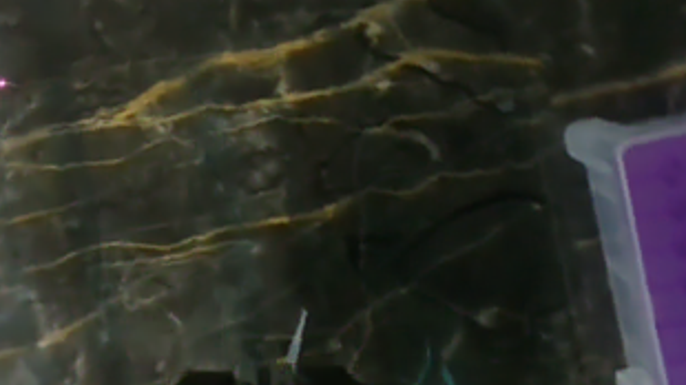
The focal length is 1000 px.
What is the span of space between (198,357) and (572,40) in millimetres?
132

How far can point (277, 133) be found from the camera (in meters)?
0.266

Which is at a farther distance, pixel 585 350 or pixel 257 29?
pixel 585 350

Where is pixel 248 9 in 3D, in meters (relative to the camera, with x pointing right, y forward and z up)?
(-0.025, 0.260, 0.048)

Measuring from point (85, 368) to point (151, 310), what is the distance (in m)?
0.024

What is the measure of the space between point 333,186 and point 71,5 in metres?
0.084

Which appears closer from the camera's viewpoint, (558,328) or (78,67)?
(78,67)

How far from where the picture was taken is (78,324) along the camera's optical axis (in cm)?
27.1

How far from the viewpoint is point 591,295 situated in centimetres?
28.0

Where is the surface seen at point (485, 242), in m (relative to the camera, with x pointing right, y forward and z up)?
(0.038, 0.276, -0.013)

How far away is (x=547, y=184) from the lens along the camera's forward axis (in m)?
0.274

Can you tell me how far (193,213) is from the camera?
0.268 m

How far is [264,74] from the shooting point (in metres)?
0.263

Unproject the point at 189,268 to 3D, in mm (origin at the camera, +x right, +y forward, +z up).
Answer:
(-42, 270, -21)

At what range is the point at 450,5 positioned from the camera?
0.264m

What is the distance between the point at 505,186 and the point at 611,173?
41 mm

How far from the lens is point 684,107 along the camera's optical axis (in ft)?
0.897

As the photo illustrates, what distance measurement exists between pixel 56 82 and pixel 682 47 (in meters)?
0.167

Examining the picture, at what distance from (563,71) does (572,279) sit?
0.057m

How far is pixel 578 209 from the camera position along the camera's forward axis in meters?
0.275
